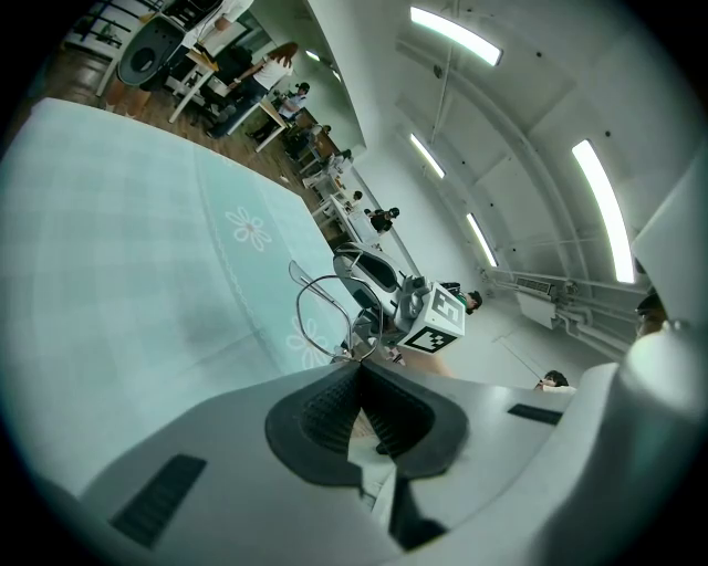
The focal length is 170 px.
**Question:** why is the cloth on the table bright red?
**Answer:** it isn't red, it's pale teal

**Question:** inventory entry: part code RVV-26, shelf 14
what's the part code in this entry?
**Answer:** RVV-26

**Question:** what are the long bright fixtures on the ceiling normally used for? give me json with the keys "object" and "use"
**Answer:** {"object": "ceiling lights", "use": "lighting up the room"}

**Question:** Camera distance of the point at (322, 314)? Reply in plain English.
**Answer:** Estimated at 0.52 m.

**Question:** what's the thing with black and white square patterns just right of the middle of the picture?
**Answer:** it's a white cube-shaped block with black and white marker patterns on its faces.

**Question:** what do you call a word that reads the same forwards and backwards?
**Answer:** a palindrome

